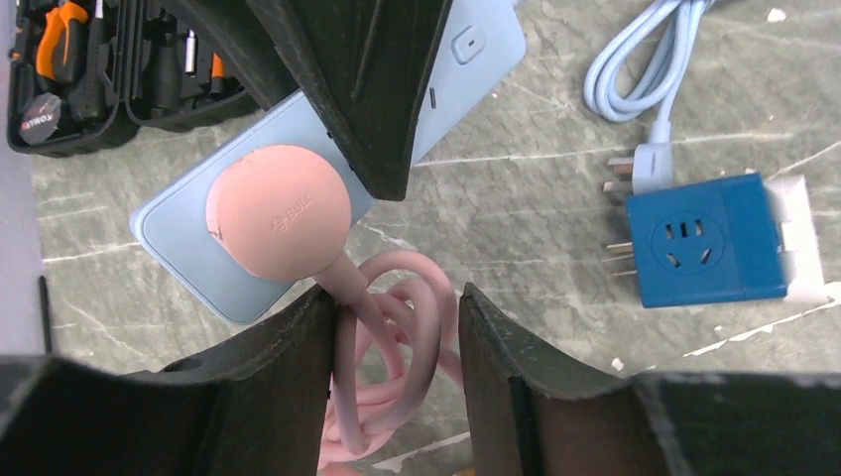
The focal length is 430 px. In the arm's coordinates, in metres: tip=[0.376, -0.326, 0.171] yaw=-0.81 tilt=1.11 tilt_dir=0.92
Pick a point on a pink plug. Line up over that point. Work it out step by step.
Pink plug: at (279, 200)
Going straight down, the gripper lands at: (407, 292)
Offset right in the picture ≈ -0.014 m
Offset up in the picture ≈ 0.019 m
Picture right, in the arm's axes = (cos(yaw), sin(yaw)) = (cos(-0.81), sin(-0.81)) = (0.689, -0.724)
Picture up, in the arm's axes = (-sin(yaw), cos(yaw)) = (0.724, 0.689)
Move = offset right · picture right + offset up · picture up = -0.014 · (0.689, -0.724) + 0.019 · (0.724, 0.689) = (0.004, 0.023) m
Target = tip + move = (0.376, -0.326) + (0.004, 0.023) = (0.380, -0.303) m
Distance to move = √(0.004² + 0.023²) = 0.023 m
Lined up before moving (within 0.02 m)? 0.023 ≥ 0.02, so no
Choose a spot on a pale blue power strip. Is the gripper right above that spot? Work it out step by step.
Pale blue power strip: at (483, 42)
Going straight down, the gripper lands at: (407, 292)
Offset right in the picture ≈ 0.029 m
Offset up in the picture ≈ 0.097 m
Picture right, in the arm's axes = (cos(yaw), sin(yaw)) = (cos(-0.81), sin(-0.81)) = (0.689, -0.724)
Picture up, in the arm's axes = (-sin(yaw), cos(yaw)) = (0.724, 0.689)
Move = offset right · picture right + offset up · picture up = 0.029 · (0.689, -0.724) + 0.097 · (0.724, 0.689) = (0.090, 0.046) m
Target = tip + move = (0.376, -0.326) + (0.090, 0.046) = (0.466, -0.280) m
Distance to move = √(0.090² + 0.046²) = 0.101 m
Lined up (within 0.02 m)? 0.101 ≥ 0.02, so no
